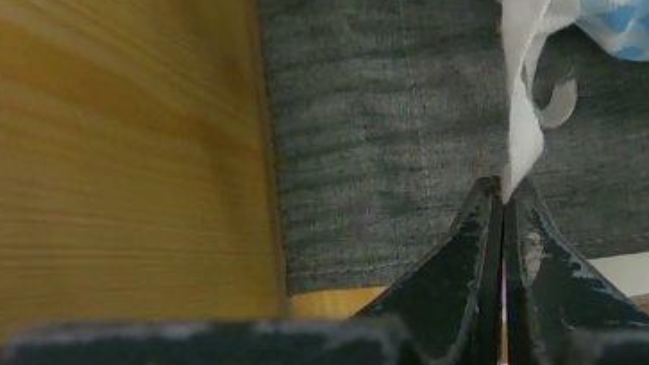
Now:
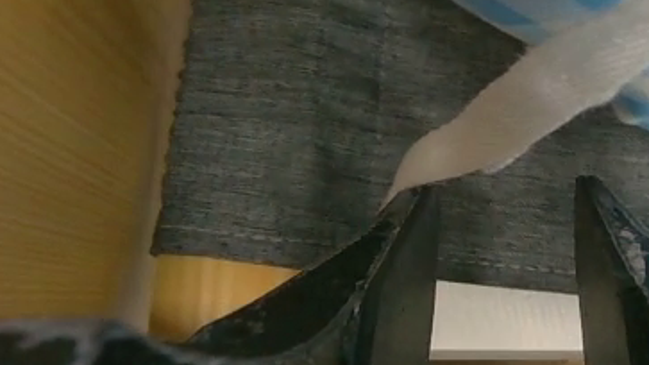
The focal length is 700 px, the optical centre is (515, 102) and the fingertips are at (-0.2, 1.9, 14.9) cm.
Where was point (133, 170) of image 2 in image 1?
[262, 245]
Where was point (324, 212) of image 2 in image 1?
[397, 240]
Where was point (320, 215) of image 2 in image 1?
[395, 243]
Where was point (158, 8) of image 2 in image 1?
[245, 126]
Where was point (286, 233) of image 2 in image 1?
[374, 262]
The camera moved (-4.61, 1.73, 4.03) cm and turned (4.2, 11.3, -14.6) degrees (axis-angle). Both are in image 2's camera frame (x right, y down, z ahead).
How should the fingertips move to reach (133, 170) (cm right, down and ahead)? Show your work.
Match in image 1: (262, 245)
Lens distortion: small
Corrected for the turn = (262, 245) rotated by (-4.2, -11.3, 14.6) degrees = (48, 221)
Parallax in x = 48 − 133 = -85 px
Pixels from centre = 48 − 515 = -467 px
Depth = (focal length × move right − pixels from centre × move ahead) ÷ parallax = (700 × (-4.61) − (-467) × 4.03) ÷ (-85) = (-3227 − (-1882.01)) ÷ (-85) = -1344.99 ÷ (-85) = 15.8 cm
Right of the camera = (x − centre x) × depth ÷ focal length = (133 − 515) × 15.8 ÷ 700 = -8.6 cm
Down from the camera = (y − centre y) × depth ÷ focal length = (170 − 102) × 15.8 ÷ 700 = 1.5 cm
Offset = (right, down, depth) − fingertips = (-8.6, 1.5, 15.8) − (-0.2, 1.9, 14.9) = (-8.4, -0.4, 0.9) cm
Between the fingers? no
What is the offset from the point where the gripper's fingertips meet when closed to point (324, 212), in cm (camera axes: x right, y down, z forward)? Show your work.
Match in image 1: (397, 240)
Lens distortion: small
Corrected for the turn = (397, 240) rotated by (-4.2, -11.3, 14.6) degrees = (205, 248)
Parallax in x = 205 − 324 = -119 px
Pixels from centre = 205 − 515 = -310 px
Depth = (focal length × move right − pixels from centre × move ahead) ÷ parallax = (700 × (-4.61) − (-310) × 4.03) ÷ (-119) = (-3227 − (-1249.3)) ÷ (-119) = -1977.7 ÷ (-119) = 16.6 cm
Right of the camera = (x − centre x) × depth ÷ focal length = (324 − 515) × 16.6 ÷ 700 = -4.5 cm
Down from the camera = (y − centre y) × depth ÷ focal length = (212 − 102) × 16.6 ÷ 700 = 2.6 cm
Offset = (right, down, depth) − fingertips = (-4.5, 2.6, 16.6) − (-0.2, 1.9, 14.9) = (-4.3, 0.7, 1.7) cm
Between the fingers? maybe
